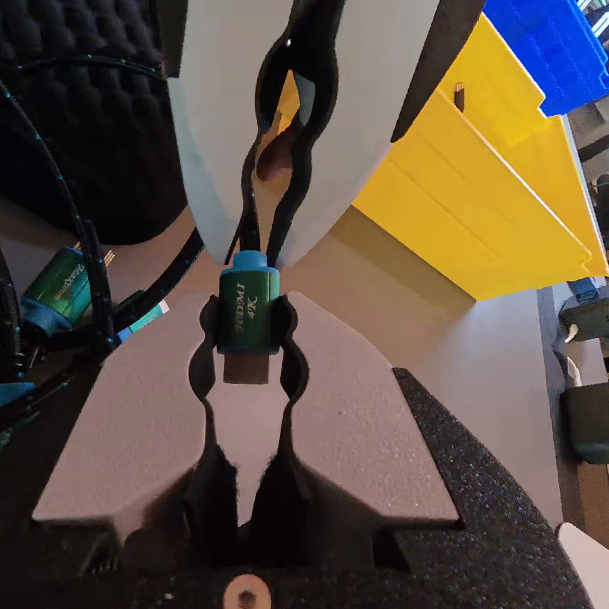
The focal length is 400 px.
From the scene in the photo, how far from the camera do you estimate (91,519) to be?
5.7 cm

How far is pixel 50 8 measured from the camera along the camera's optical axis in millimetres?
182

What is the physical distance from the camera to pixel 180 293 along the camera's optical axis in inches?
7.88

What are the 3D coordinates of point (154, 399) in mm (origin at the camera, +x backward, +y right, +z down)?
(-80, -32, 21)

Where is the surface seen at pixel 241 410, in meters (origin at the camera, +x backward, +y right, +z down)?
(-0.201, -0.034, 0.056)

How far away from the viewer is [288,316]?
0.384 ft

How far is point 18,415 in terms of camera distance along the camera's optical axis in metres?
0.105

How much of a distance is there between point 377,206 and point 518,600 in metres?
0.301

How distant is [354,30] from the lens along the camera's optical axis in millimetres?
115

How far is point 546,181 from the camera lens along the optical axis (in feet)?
1.462

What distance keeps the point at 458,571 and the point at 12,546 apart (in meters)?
0.064

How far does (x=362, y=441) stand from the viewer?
7.7 cm

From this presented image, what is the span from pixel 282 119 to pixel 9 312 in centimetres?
22.1

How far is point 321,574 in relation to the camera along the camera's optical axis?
52 millimetres

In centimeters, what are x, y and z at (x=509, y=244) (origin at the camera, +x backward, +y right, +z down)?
(-34.9, 15.9, -4.5)
